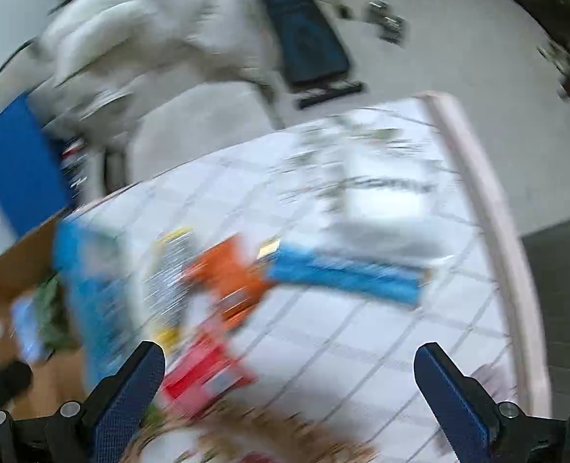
d(the spot at [361, 6], the spot at [389, 398]) (cm): 178.2
the red packet located at [205, 374] compared to the spot at [158, 42], nearer: red packet located at [205, 374]
the spot at [361, 6] camera distance (cm): 128.6
distance camera to the spot at [389, 398] (cm): 26.7
est. distance the spot at [292, 92] to the red packet located at [205, 374] (cm): 117.2
measured depth of the spot at [118, 221] (cm): 36.0
camera distance the spot at [292, 92] minus the spot at [97, 329] (cm): 93.5
